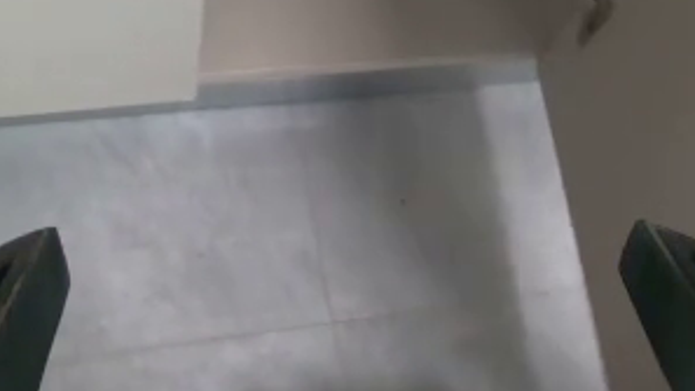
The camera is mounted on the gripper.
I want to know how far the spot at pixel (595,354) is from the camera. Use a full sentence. The distance from the camera to the spot at pixel (595,354) is 87.8 cm.
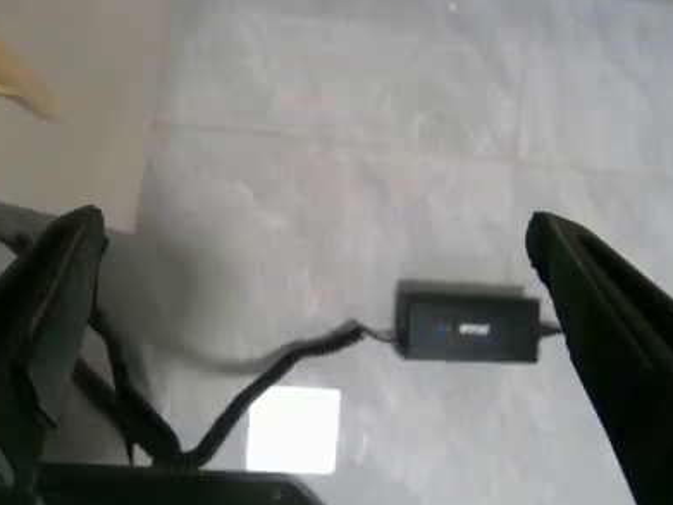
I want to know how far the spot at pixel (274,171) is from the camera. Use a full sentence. The distance from the camera to the spot at pixel (274,171) is 80.2 cm.
